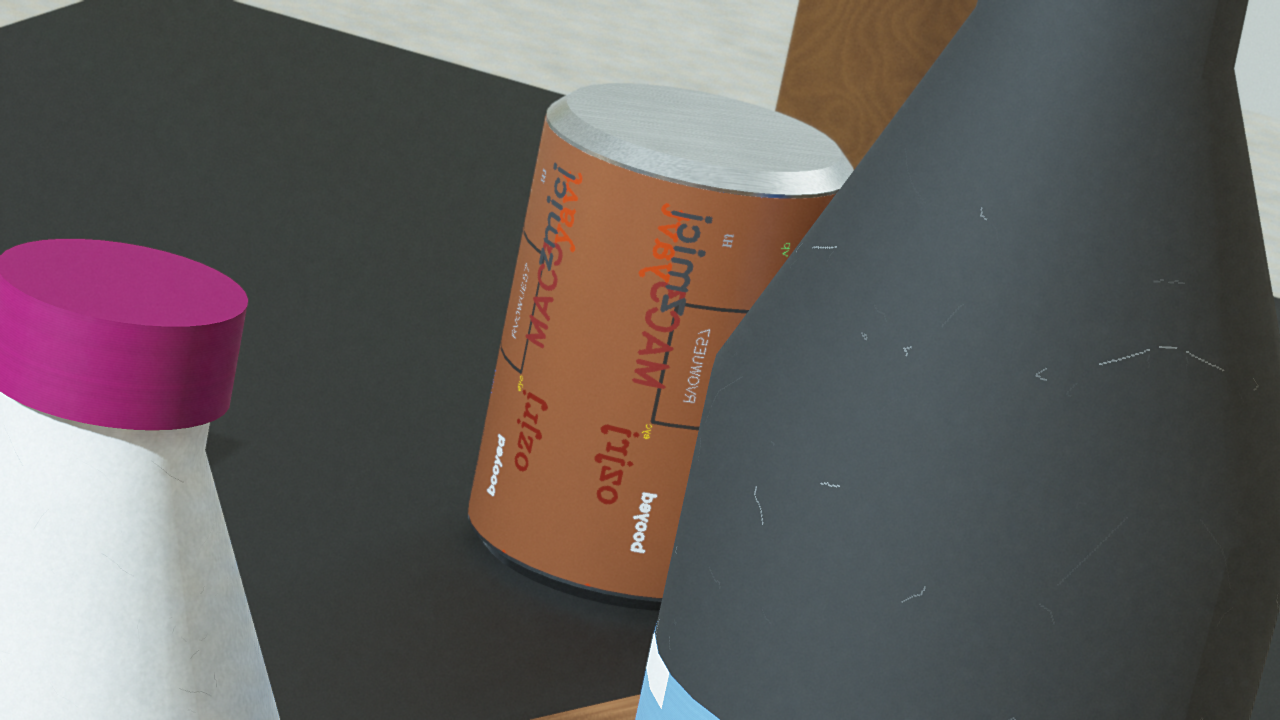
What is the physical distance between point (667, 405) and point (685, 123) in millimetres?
68

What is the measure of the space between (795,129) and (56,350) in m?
0.48

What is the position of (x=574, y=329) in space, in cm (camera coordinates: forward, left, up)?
(88.1, 1.5, 0.7)

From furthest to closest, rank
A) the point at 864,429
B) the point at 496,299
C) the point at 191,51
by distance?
the point at 191,51 → the point at 496,299 → the point at 864,429

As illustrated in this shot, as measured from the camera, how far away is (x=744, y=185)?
866 mm

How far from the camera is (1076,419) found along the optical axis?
442mm

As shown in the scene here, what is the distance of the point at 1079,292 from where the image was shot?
0.44 metres

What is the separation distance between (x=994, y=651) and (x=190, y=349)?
0.10 meters

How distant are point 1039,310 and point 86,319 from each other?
0.11m

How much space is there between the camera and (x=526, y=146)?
49.99 inches

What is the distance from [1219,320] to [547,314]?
44.5cm

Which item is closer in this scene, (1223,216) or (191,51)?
(1223,216)

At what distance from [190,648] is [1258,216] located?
139 millimetres

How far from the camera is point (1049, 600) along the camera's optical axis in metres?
0.44

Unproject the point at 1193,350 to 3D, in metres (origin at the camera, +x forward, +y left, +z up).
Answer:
(0.448, -0.065, 0.001)

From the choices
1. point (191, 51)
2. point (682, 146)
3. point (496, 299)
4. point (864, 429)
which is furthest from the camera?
point (191, 51)

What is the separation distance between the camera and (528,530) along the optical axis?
89.8cm

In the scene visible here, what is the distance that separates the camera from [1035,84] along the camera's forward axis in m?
0.45

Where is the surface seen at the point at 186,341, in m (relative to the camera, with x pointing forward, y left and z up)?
(0.444, 0.053, 0.002)

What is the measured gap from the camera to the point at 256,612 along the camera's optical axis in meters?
0.85

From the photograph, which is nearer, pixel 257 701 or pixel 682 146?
pixel 257 701

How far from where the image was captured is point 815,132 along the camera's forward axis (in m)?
0.91
